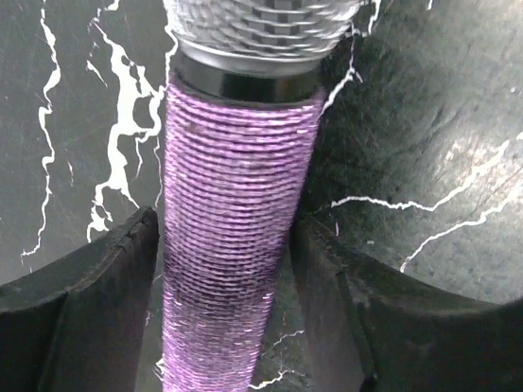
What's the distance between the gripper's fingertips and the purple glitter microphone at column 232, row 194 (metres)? 0.042
